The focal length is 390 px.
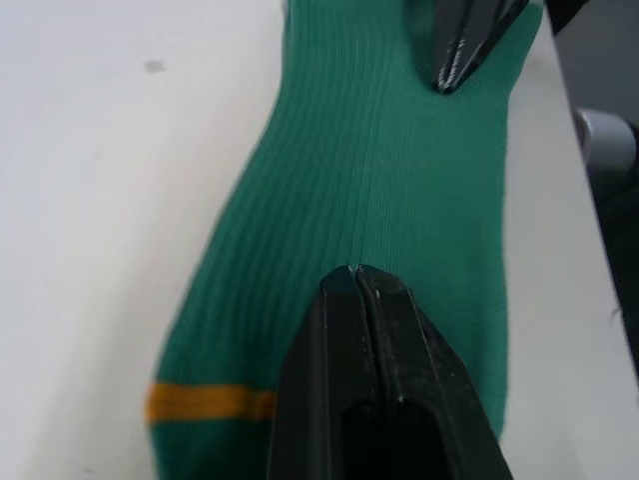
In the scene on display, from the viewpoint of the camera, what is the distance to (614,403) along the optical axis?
0.342 feet

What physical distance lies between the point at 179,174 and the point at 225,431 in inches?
3.25

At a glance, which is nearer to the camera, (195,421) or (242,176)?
(195,421)

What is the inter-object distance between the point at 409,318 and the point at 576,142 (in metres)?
0.12

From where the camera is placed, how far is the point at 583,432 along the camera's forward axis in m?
0.10

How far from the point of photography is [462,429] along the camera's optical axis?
0.05 meters

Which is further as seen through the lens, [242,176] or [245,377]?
[242,176]

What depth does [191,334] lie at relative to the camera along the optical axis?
0.267 ft

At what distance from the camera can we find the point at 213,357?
0.08 meters

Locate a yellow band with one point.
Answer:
[205, 402]

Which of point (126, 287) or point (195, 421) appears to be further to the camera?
point (126, 287)

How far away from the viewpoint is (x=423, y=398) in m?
0.06

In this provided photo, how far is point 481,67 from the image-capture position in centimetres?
13.6

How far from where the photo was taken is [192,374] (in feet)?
0.25

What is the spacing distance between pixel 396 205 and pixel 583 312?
0.214ft

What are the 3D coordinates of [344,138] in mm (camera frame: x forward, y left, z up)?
(118, -7, 30)

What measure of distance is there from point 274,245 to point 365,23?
0.09 m

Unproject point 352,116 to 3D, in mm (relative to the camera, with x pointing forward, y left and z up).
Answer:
(122, -10, 38)
